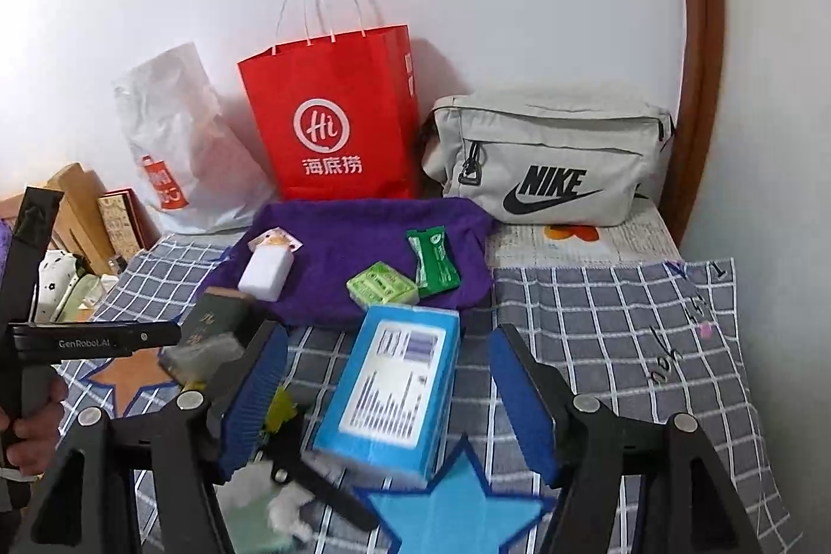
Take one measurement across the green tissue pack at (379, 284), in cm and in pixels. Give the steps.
Real size ≈ 8.0 cm
Edge pixels: (347, 287), (414, 281)
Size in pixels = √((414 - 347)² + (287 - 281)²) = 67 px
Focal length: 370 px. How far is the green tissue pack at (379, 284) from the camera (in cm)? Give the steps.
Distance from the camera = focal length · real size / size in pixels = 370 · 8.0 / 67 = 44.2 cm
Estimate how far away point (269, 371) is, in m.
0.10
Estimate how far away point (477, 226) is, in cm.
46.7
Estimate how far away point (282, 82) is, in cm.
47.4
